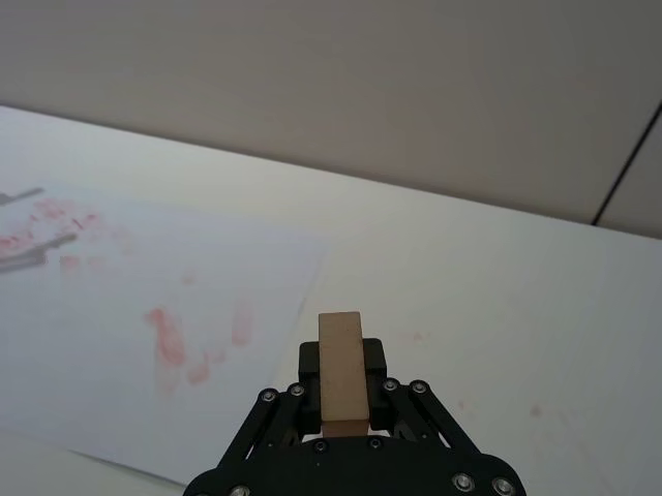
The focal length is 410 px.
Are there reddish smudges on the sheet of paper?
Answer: Yes, there are.
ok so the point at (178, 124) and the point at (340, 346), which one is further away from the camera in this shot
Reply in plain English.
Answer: The point at (178, 124) is farther.
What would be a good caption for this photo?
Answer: A black robot gripper holds a small block above a white table with a smudged sheet of paper.
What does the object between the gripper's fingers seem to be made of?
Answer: Wood, by the look of it.
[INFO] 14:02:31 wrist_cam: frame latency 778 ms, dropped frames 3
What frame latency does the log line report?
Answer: The log line reports a frame latency of 778 ms.
